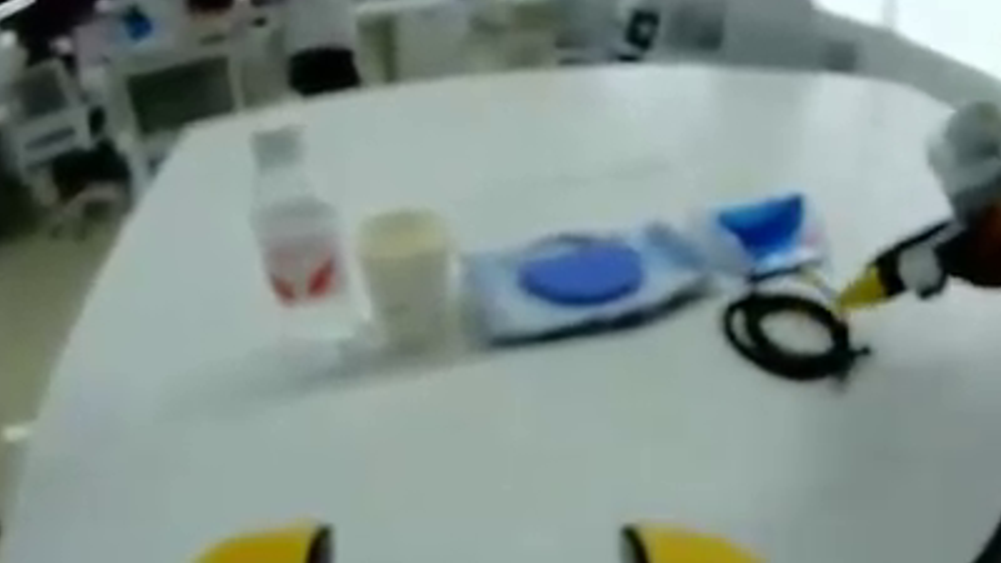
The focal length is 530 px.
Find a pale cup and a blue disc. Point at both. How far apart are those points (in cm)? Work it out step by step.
Pale cup: at (409, 278), depth ≈ 35.2 cm
Blue disc: at (586, 273), depth ≈ 43.2 cm
Offset across the image ≈ 13.7 cm
Depth offset = 43.2 - 35.2 = 8.0 cm
Straight-line distance = √(offset across the image² + depth offset²) = √(13.7² + 8.0²) = 15.9 cm
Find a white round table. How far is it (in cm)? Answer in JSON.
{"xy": [476, 451], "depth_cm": 30.9}
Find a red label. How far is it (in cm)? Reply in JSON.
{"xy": [296, 253], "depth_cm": 31.6}
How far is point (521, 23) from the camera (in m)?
2.995
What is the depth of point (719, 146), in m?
0.716
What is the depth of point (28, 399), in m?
1.436
